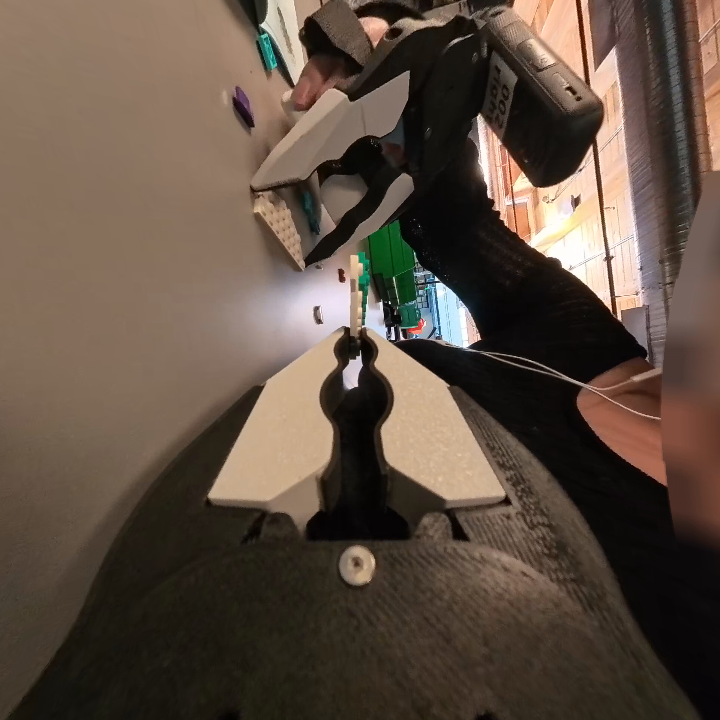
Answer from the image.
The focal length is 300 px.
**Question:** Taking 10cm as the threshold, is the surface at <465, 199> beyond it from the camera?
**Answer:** yes

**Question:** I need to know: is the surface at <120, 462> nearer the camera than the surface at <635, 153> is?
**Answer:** yes

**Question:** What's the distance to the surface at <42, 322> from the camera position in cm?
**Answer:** 6.3

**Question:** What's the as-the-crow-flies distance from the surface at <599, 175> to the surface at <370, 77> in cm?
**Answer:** 450.6

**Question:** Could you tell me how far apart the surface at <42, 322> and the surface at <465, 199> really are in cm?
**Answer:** 38.0

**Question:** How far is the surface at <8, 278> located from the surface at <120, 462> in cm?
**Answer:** 4.6

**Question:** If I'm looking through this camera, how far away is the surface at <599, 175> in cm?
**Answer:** 330.3

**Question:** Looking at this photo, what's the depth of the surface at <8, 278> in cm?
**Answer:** 5.9

